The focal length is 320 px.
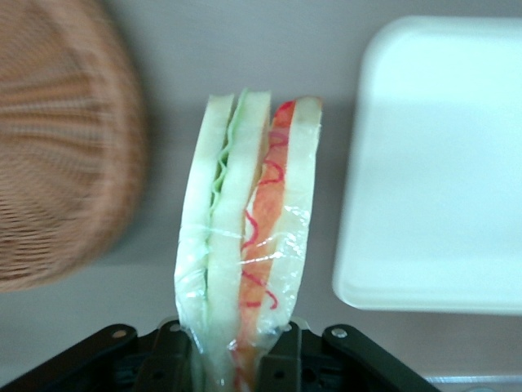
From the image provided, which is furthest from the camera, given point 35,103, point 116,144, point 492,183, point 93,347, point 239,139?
point 492,183

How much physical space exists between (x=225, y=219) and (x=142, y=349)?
0.173ft

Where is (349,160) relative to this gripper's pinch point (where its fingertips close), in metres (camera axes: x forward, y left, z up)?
(0.112, -0.087, 0.086)

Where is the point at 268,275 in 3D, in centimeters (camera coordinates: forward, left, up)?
(10.7, -0.2, -2.6)

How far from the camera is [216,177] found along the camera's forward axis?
12.0 centimetres

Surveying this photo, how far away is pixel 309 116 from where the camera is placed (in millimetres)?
124

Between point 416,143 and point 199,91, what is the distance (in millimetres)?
186

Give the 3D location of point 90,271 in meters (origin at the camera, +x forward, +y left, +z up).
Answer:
(0.327, 0.179, -0.074)

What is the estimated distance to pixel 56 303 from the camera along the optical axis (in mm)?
346

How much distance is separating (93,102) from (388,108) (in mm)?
235

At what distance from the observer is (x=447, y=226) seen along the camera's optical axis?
29.9cm

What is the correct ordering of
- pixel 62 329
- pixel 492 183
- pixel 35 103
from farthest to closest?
1. pixel 62 329
2. pixel 492 183
3. pixel 35 103

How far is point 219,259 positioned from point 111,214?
0.166 meters

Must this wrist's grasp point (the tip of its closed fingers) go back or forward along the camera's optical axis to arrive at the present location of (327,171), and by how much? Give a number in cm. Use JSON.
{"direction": "forward", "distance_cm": 11.6}

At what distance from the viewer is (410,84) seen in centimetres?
24.7

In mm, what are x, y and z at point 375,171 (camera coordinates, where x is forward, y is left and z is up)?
(277, -99, 25)

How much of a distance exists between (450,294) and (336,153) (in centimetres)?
20.3

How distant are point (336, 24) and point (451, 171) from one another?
0.159 meters

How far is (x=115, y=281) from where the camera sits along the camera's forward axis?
1.091ft

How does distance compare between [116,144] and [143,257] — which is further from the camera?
[143,257]

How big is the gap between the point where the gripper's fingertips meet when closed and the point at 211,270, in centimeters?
5.9

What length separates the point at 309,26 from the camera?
0.764 feet

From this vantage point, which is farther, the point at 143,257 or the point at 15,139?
the point at 143,257

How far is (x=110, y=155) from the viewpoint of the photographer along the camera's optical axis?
9.38 inches

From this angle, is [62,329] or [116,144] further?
[62,329]

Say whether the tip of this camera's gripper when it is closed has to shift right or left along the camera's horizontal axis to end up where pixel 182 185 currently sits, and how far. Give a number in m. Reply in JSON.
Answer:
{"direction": "left", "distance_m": 0.060}

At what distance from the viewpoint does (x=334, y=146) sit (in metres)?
0.270
